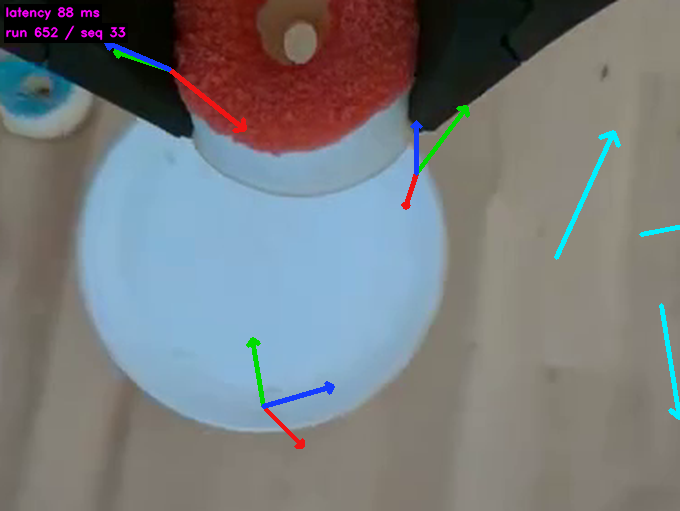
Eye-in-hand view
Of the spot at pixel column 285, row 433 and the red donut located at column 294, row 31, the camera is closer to the red donut located at column 294, row 31.
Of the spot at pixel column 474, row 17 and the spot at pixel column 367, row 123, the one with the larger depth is the spot at pixel column 367, row 123.
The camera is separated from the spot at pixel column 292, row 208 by 33.5 cm.
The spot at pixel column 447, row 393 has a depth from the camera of 35.0 cm.
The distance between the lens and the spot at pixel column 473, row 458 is 35.0 cm.
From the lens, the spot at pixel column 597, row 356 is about 36.1 cm away.
